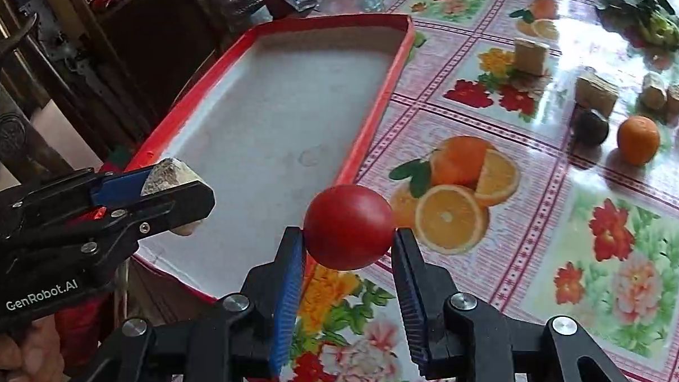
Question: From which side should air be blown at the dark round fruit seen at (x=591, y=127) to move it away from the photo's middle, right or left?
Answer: Left.

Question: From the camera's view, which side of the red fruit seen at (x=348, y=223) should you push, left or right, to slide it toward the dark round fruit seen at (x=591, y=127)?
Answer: Left.

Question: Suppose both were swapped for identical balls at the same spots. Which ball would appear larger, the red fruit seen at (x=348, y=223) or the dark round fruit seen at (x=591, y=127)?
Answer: The red fruit.

